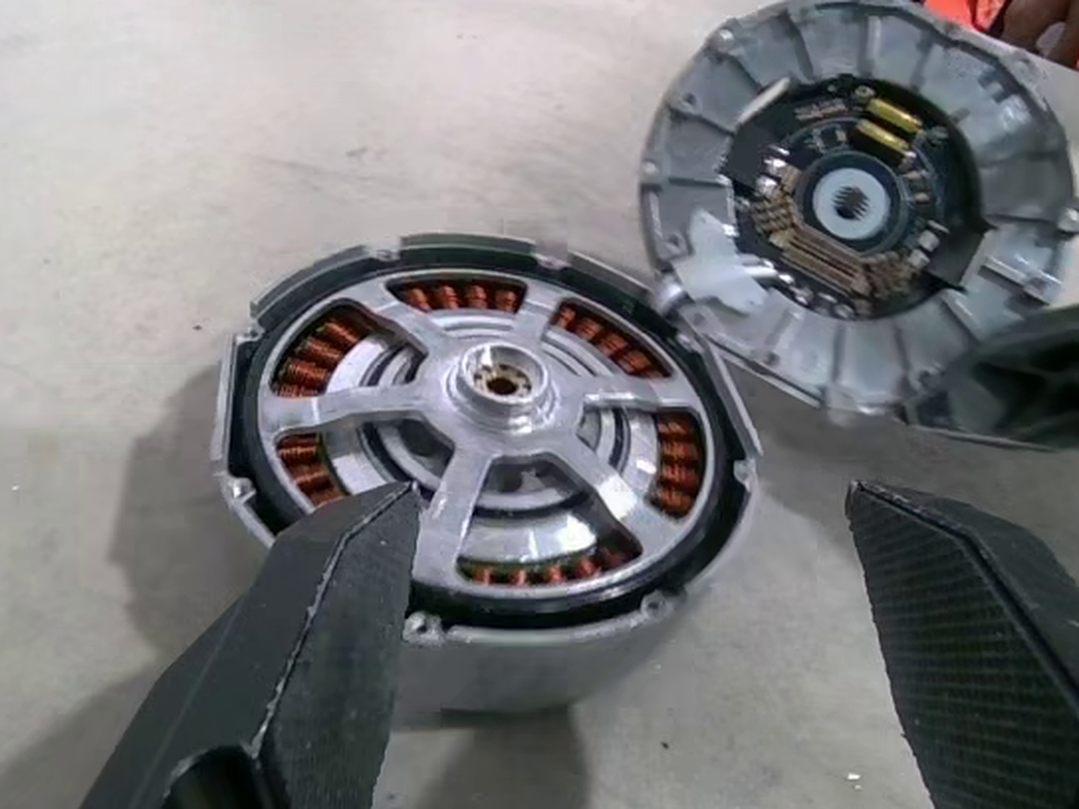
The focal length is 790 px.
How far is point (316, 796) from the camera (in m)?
0.07
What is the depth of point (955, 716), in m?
0.08
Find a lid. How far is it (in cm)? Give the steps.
Position in the image: (859, 205)
Edges: (663, 102), (1055, 298)
Size in the image = sqrt((1055 - 663)**2 + (298 - 102)**2) = 438 px
True size ~ 8.3 cm
Distance = focal length * true size / size in the image = 790 * 8.3 / 438 = 15.0 cm
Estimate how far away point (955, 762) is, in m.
0.08
